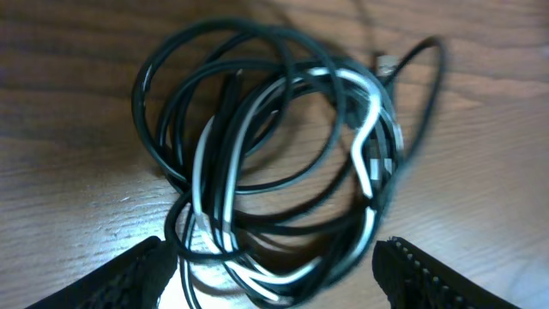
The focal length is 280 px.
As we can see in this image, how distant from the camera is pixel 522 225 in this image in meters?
0.296

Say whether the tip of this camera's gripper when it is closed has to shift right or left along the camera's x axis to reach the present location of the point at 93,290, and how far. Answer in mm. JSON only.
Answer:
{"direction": "left", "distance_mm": 39}

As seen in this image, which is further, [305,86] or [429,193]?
[429,193]

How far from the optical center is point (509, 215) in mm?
281

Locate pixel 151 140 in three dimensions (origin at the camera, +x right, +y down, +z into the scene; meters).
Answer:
(-0.055, -0.006, 0.121)

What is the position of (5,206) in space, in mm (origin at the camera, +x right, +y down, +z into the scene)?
(-106, 20, 107)

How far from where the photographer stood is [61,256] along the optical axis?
118mm

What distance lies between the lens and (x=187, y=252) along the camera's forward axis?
0.130 meters

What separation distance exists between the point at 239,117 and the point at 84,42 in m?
0.069

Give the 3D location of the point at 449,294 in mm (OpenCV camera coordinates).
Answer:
(40, 32, 63)

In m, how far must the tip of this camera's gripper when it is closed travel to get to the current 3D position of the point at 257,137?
0.062

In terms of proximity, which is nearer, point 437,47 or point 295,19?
point 295,19

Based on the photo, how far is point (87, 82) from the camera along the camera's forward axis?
0.374 ft

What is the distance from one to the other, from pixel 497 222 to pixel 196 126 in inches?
11.94

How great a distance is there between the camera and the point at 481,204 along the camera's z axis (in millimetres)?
256

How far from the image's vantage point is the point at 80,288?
6.1cm

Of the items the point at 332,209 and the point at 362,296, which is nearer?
the point at 332,209

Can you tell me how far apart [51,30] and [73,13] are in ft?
0.035

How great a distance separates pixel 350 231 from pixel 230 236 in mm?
84

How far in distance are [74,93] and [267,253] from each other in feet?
0.403

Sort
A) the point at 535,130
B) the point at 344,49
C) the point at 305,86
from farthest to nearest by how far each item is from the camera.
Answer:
the point at 535,130 → the point at 344,49 → the point at 305,86

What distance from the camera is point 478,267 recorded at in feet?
0.876

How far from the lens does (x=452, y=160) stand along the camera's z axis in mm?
228

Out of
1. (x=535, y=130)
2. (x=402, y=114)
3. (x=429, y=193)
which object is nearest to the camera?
(x=402, y=114)

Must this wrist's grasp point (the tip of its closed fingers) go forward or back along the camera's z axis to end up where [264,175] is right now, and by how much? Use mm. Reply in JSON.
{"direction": "forward", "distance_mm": 59}

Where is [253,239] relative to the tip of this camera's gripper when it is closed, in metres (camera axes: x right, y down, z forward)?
(-0.012, 0.014, 0.061)

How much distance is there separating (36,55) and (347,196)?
0.172 metres
